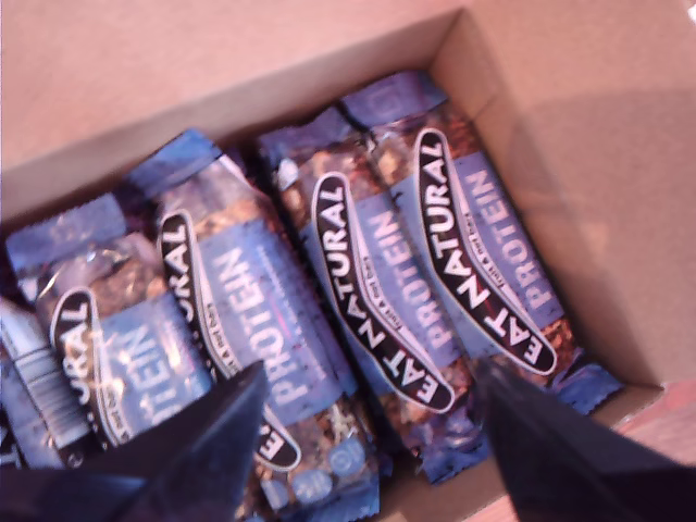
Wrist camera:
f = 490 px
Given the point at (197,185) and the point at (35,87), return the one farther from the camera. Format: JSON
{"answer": "point at (197,185)"}
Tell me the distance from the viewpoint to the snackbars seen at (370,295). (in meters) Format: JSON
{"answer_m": 0.176}
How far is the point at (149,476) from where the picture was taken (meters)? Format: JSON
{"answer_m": 0.077}
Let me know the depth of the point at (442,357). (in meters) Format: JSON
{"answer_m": 0.173}
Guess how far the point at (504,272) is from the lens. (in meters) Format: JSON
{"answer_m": 0.176}
